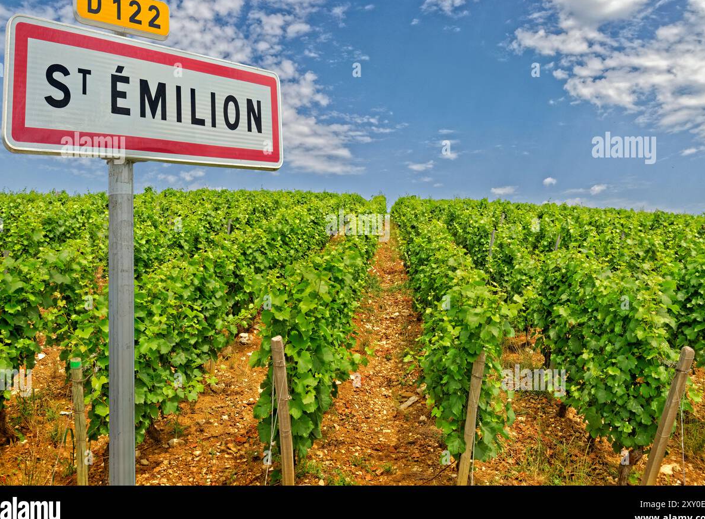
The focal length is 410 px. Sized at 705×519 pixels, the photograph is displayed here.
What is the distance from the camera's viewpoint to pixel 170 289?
5.34m

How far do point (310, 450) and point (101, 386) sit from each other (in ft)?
8.06

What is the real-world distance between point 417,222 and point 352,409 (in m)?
10.3

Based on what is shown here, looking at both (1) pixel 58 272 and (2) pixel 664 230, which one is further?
(2) pixel 664 230

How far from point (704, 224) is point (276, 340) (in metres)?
19.9

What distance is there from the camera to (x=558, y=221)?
52.6 ft

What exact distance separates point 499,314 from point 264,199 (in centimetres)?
2062

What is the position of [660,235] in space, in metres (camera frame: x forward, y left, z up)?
(12.41, -9.42, 0.72)

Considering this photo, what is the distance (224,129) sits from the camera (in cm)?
201

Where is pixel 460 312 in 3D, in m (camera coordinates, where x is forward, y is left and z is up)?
(4.65, -1.23, -0.61)

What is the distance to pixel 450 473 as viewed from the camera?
4706 millimetres

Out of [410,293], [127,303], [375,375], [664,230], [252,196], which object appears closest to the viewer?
[127,303]

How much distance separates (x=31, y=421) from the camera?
539cm

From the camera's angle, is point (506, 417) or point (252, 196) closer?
point (506, 417)

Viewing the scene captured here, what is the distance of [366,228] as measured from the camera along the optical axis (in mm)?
13388

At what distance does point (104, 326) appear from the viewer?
4301 mm

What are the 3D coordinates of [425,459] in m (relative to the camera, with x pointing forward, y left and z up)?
(4.96, -0.88, -2.40)

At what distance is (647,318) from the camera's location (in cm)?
459

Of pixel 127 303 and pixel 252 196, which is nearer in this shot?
pixel 127 303

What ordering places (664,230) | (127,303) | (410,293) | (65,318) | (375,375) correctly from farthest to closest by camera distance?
(664,230) > (410,293) > (375,375) > (65,318) > (127,303)

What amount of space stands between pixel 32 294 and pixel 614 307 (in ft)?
24.3

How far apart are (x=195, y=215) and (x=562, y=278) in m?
10.3

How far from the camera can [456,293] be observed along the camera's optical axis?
494 cm
